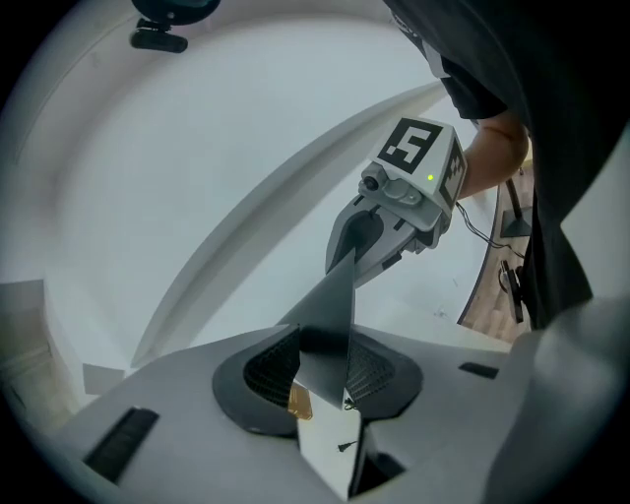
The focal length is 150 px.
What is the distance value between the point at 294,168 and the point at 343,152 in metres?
0.29

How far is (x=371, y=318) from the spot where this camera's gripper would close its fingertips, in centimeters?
63.5

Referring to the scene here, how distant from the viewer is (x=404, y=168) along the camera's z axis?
112 mm

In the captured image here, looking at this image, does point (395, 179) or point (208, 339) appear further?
point (208, 339)

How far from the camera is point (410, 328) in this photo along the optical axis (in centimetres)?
62.8

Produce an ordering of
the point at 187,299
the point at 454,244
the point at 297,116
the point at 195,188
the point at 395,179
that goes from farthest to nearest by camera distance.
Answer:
the point at 454,244 > the point at 187,299 > the point at 297,116 > the point at 195,188 > the point at 395,179

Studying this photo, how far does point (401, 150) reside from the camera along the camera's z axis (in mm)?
114

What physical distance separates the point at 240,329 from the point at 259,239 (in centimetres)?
38.0

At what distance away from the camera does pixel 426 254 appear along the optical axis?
73.4 centimetres

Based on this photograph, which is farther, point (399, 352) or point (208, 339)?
point (208, 339)

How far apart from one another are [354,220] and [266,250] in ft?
1.49

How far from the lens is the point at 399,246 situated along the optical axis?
13.0 cm

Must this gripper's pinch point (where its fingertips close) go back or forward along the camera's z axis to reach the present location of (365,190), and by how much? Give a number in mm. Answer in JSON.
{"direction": "forward", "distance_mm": 52}

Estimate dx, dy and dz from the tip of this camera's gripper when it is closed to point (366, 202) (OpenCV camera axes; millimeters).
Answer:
(53, -113, 61)

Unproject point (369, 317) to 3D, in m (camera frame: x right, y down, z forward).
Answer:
(0.246, 0.308, 0.635)

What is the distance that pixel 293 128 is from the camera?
0.42m

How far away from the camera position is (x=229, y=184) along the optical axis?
1.243ft

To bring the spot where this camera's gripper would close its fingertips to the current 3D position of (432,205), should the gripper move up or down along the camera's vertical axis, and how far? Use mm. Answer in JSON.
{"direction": "up", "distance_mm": 95}

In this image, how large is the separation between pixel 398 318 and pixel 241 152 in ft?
3.00

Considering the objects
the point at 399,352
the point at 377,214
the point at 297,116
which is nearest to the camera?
the point at 399,352

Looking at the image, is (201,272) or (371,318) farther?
(371,318)

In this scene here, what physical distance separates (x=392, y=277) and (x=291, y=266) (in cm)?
47.7

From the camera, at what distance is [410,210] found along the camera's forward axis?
0.407 feet

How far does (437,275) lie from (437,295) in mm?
135

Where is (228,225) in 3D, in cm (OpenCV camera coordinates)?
(-29.2, -8.5, 45.0)

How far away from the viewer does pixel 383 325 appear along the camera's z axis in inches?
24.29

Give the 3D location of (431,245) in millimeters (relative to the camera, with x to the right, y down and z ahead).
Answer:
(124, -6, 137)
